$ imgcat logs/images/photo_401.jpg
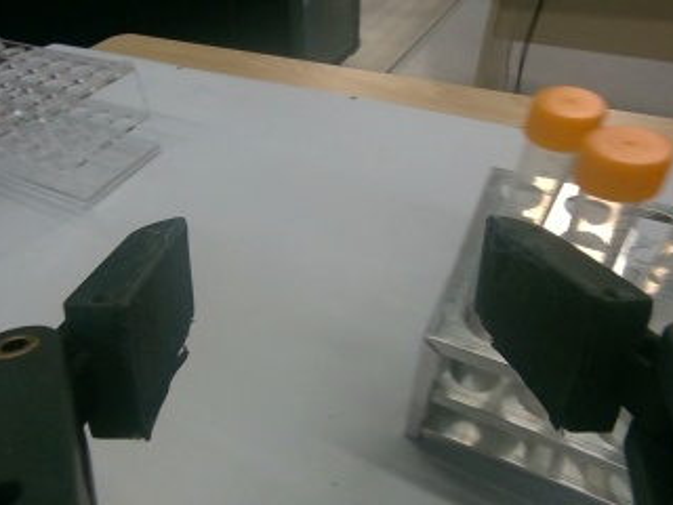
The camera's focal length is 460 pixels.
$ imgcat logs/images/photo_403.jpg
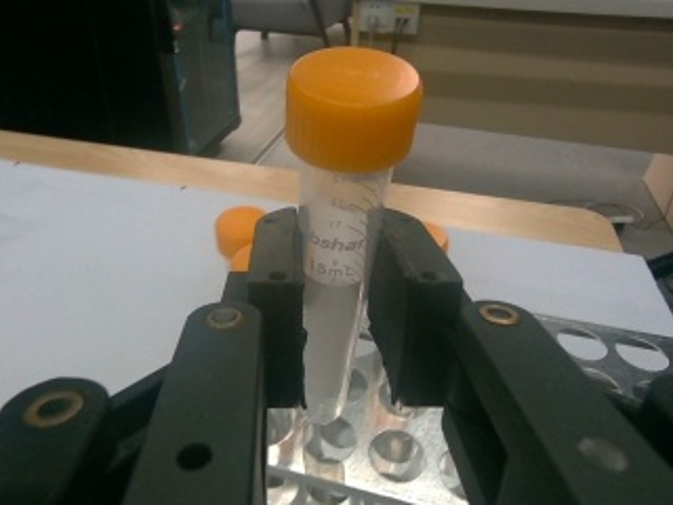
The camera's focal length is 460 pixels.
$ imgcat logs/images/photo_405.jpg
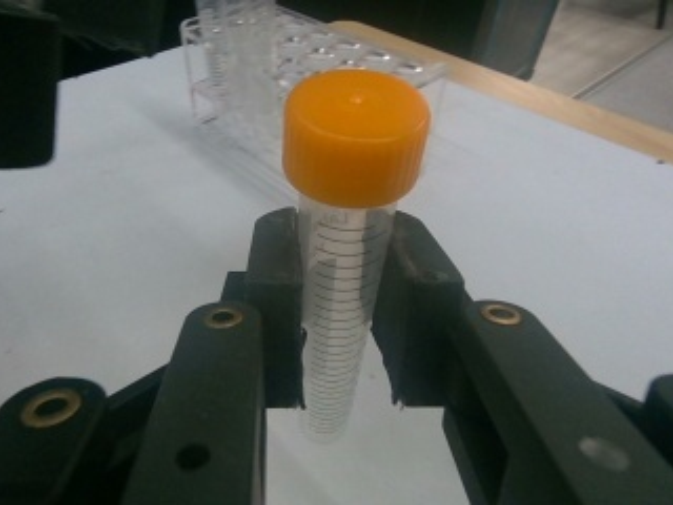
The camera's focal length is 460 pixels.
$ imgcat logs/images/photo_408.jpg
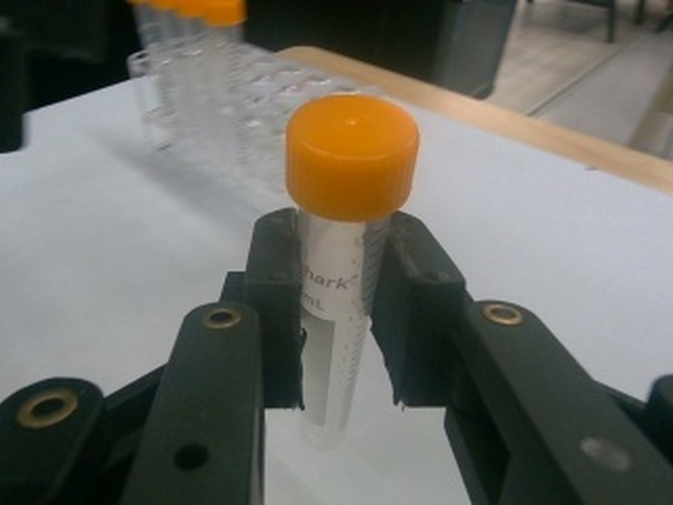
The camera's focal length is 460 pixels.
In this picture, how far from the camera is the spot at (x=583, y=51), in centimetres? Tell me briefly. It's about 270.3 cm away.
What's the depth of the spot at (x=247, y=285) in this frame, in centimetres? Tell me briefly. About 7.5 cm from the camera.
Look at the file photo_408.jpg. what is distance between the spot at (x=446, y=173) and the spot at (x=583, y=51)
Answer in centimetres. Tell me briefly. The distance is about 291.2 cm.
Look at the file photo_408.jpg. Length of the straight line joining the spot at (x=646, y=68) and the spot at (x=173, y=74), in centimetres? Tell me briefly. Estimated: 296.3 cm.
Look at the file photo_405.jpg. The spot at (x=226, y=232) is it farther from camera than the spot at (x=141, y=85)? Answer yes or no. no
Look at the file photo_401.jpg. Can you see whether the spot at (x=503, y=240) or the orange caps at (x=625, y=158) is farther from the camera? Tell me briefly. I think the orange caps at (x=625, y=158).
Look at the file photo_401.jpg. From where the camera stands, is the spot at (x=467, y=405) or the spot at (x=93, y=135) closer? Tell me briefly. I'd say the spot at (x=467, y=405).
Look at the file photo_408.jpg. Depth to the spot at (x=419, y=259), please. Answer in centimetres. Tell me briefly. The depth is 8.2 cm.
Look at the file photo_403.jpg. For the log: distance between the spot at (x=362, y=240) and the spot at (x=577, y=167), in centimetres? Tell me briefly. Approximately 224.7 cm.
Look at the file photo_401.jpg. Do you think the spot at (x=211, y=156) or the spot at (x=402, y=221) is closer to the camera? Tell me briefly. The spot at (x=402, y=221), it seems.
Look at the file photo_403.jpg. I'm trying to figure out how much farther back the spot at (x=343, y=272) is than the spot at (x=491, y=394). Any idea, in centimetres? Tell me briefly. I'd say 2.5 cm.
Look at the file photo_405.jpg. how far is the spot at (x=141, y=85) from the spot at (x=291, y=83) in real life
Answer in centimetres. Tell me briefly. Approximately 20.0 cm.
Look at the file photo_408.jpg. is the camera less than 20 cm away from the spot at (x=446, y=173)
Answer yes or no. no
